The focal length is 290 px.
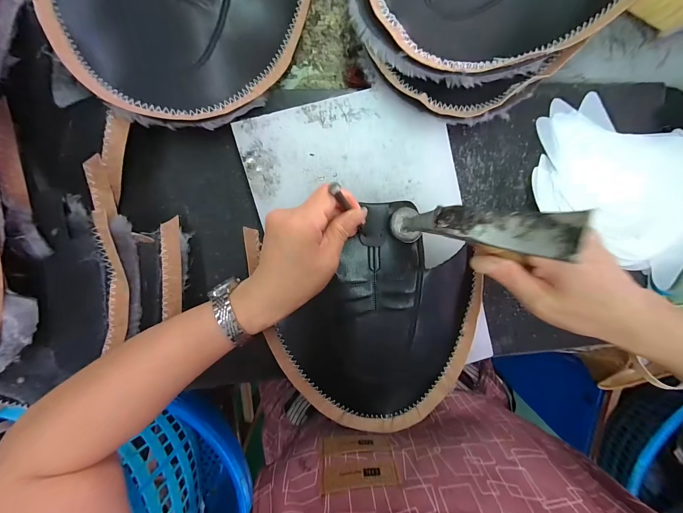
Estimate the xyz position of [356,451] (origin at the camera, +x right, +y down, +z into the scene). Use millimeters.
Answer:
(13, 161, 237)

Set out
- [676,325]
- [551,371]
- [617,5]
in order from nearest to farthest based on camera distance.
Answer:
[676,325] < [617,5] < [551,371]

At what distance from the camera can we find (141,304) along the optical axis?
0.283 metres

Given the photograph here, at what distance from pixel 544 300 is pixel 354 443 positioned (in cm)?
19.0

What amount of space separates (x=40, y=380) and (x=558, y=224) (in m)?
0.461

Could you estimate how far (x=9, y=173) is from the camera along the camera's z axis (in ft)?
0.809

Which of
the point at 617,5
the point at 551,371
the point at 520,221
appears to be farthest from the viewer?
the point at 551,371

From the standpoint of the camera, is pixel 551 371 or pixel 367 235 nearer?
pixel 367 235

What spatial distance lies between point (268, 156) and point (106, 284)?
186 mm

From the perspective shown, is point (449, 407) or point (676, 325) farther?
point (449, 407)

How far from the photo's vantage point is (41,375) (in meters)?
0.286

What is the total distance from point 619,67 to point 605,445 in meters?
0.766

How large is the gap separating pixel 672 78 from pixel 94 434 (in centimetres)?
64.2

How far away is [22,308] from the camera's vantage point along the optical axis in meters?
0.224

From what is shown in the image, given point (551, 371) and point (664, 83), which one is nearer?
point (664, 83)

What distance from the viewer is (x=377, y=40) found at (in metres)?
0.250

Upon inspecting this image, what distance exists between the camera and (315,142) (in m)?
0.270

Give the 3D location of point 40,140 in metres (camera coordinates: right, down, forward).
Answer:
(-0.283, -0.109, 0.270)

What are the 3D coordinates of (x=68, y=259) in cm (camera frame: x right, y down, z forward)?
(-24.2, 0.3, 25.4)

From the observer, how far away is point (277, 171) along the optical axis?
272mm

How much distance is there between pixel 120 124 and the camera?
25.1 centimetres

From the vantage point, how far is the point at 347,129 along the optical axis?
27.0 cm

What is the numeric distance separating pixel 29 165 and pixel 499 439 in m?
0.487
